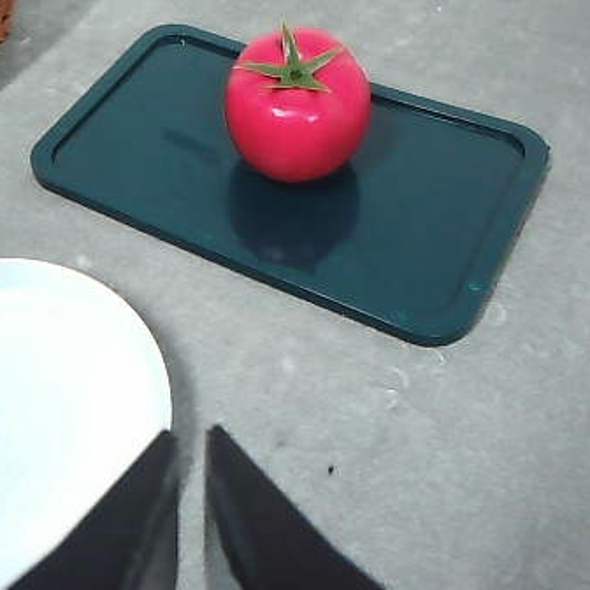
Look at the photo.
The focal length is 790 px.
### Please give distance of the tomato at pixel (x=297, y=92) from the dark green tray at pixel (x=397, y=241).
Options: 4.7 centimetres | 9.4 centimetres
9.4 centimetres

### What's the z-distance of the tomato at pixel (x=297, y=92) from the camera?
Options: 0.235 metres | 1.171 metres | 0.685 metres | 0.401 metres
0.401 metres

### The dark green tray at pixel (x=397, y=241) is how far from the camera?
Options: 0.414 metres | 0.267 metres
0.414 metres

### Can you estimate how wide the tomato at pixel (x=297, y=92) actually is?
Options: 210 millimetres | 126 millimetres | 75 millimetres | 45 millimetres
75 millimetres

